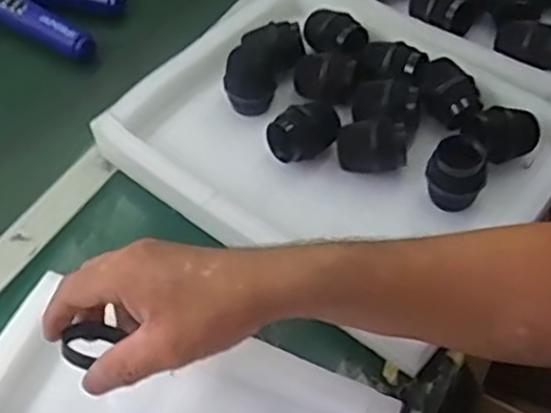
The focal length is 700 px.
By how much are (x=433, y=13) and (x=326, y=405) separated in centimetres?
41.0

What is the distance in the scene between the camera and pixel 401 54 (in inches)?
25.79

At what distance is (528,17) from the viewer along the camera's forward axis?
0.704 metres

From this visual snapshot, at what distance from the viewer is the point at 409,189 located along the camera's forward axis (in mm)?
611

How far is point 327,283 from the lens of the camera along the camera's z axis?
0.383 metres

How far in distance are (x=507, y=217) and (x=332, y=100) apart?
0.633 ft

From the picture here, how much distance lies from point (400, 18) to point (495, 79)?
123 mm

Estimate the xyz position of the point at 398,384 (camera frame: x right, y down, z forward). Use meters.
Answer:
(0.094, 0.137, 0.530)

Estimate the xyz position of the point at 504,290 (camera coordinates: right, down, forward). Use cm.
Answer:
(13.2, 4.9, 40.0)

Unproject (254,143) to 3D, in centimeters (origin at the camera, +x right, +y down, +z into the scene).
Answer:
(-1.8, -5.7, 63.3)

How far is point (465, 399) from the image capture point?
0.708 metres

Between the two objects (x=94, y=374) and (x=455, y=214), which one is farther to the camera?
(x=455, y=214)

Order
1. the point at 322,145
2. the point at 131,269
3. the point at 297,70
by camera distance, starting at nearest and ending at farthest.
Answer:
the point at 131,269 → the point at 322,145 → the point at 297,70

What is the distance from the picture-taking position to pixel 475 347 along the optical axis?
43.0 cm

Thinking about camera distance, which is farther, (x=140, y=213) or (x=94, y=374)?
(x=140, y=213)

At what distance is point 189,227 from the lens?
0.610 metres

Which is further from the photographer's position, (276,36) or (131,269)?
(276,36)

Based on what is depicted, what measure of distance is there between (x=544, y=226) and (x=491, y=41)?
1.135 ft

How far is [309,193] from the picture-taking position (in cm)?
62.5

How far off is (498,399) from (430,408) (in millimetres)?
228

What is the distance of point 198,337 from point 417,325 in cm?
13.6

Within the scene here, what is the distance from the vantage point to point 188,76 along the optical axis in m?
0.667

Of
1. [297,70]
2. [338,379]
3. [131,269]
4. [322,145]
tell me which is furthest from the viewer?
[297,70]
